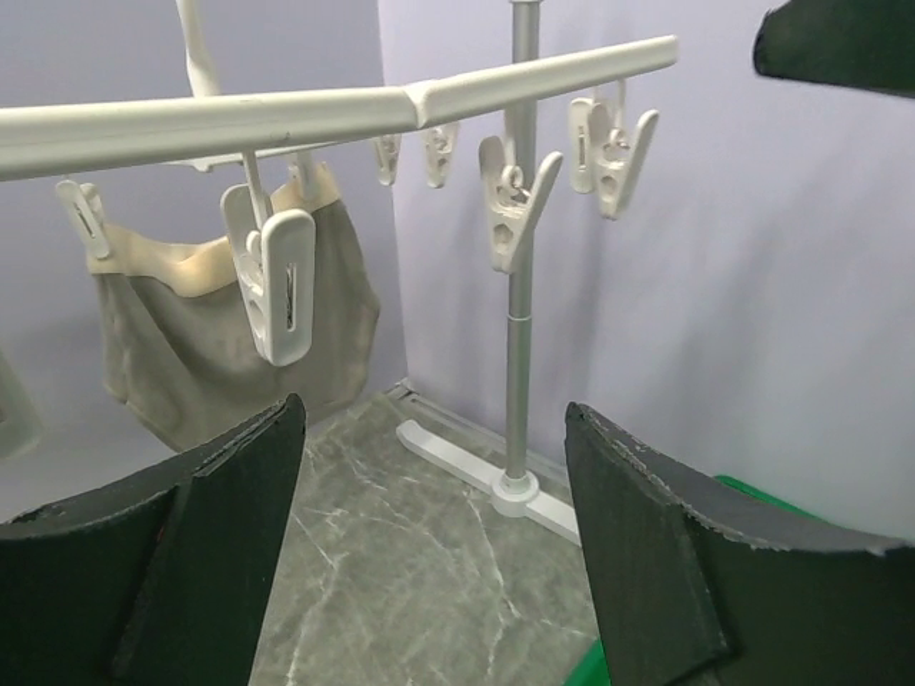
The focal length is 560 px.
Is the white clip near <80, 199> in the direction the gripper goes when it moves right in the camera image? no
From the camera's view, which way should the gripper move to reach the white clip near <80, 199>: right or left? left
